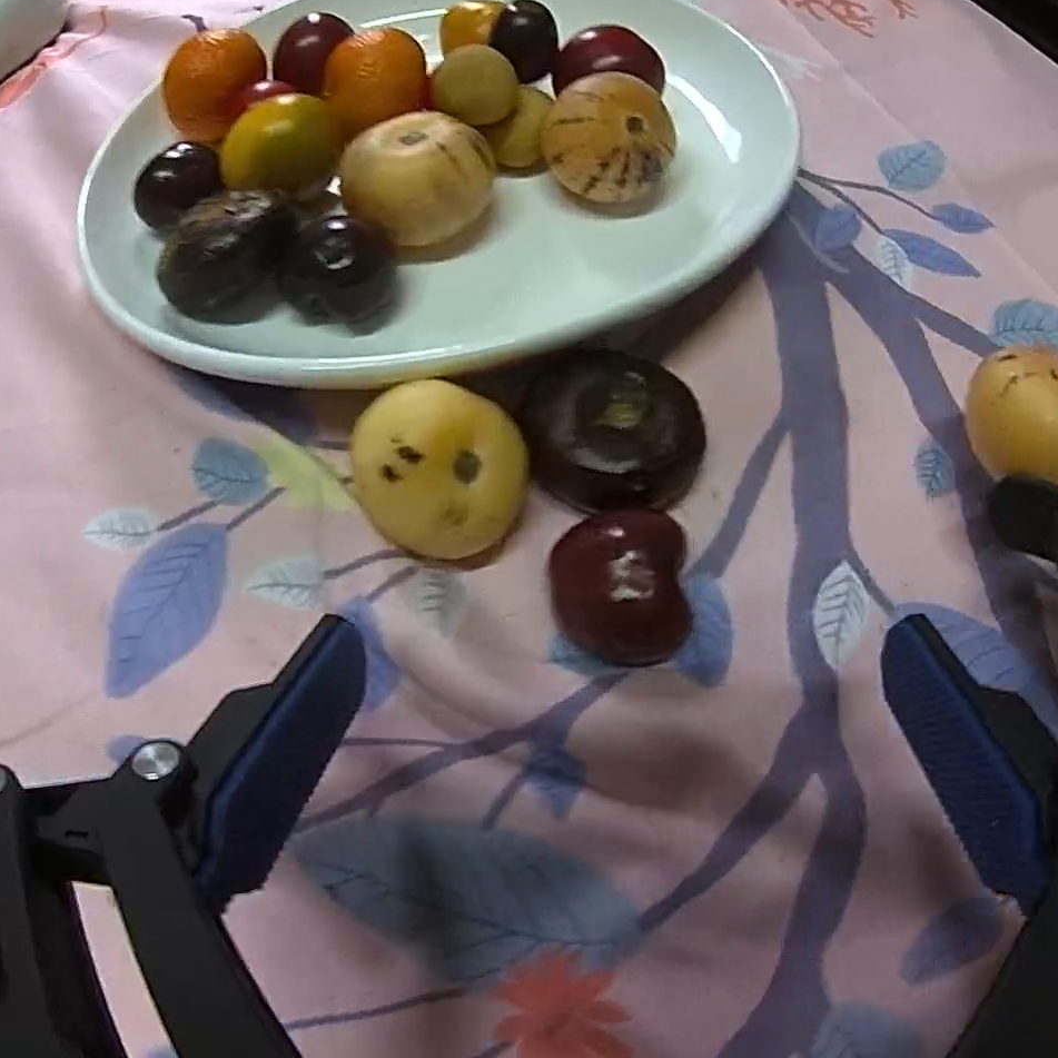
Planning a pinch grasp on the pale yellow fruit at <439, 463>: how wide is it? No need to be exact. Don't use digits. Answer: four centimetres
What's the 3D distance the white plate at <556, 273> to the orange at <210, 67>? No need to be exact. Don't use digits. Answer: sixteen centimetres
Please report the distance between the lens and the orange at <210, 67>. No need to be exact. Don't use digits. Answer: twenty centimetres
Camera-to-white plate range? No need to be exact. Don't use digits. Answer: twenty centimetres
